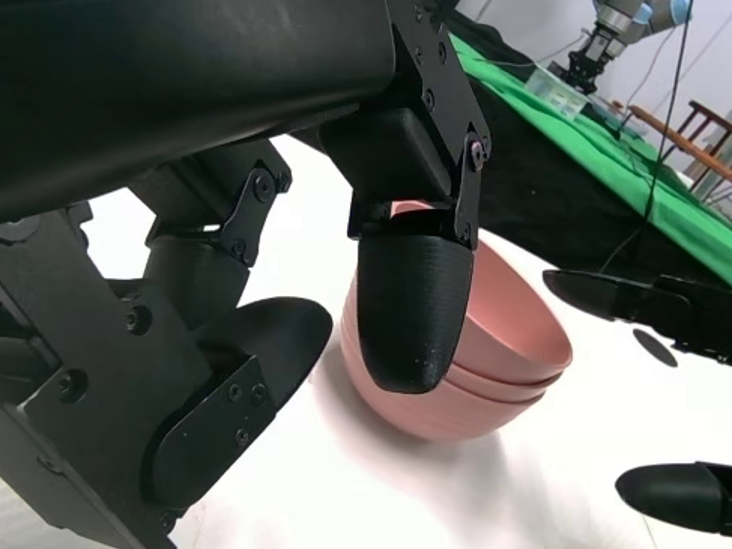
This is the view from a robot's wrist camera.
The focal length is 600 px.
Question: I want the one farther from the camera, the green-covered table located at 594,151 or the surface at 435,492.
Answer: The green-covered table located at 594,151

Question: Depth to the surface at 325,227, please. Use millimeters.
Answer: 465 mm

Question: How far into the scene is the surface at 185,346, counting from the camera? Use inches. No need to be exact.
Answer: 4 in

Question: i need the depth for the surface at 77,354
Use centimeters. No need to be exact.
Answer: 8 cm

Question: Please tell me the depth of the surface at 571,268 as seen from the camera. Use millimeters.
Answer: 1027 mm

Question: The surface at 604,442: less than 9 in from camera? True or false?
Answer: False

